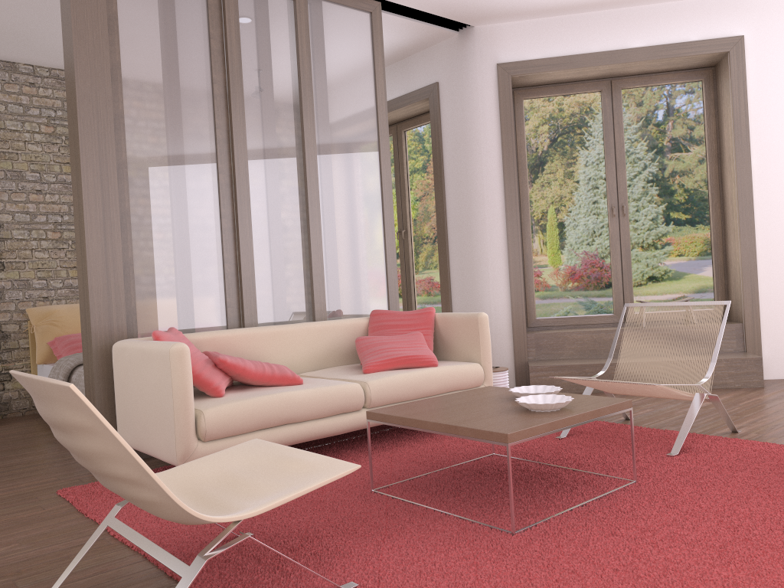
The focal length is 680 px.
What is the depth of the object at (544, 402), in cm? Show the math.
Opposite edges: (515, 400), (572, 400)
Physical size ≈ 24.5 cm
Size in the image = 572 - 515 = 57 px
Depth = focal length · physical size / size in the image = 680 · 24.5 / 57 = 292.3 cm
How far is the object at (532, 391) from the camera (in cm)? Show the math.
Opposite edges: (510, 391), (561, 388)
Physical size ≈ 24.1 cm
Size in the image = √((561 - 510)² + (391 - 388)²) = 51 px
Depth = focal length · physical size / size in the image = 680 · 24.1 / 51 = 321.3 cm
